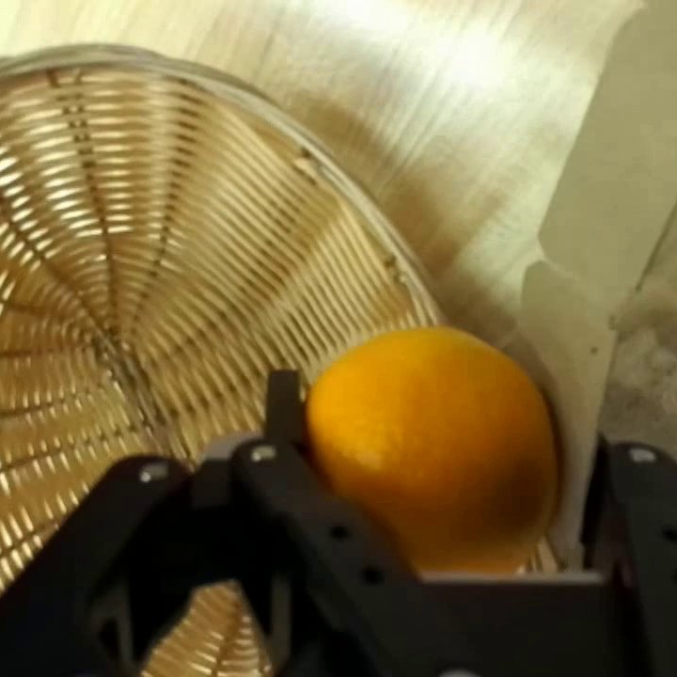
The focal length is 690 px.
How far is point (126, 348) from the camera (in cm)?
25.6
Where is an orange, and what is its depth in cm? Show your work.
Location: (431, 431)
Edges: (346, 353), (541, 536)
Size in the image = sqrt((541 - 346)^2 + (536 - 353)^2) = 267 px
True size ≈ 5.2 cm
Depth = focal length * true size / size in the image = 690 * 5.2 / 267 = 13.4 cm
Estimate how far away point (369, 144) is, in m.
0.20
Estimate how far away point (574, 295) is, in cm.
13.7
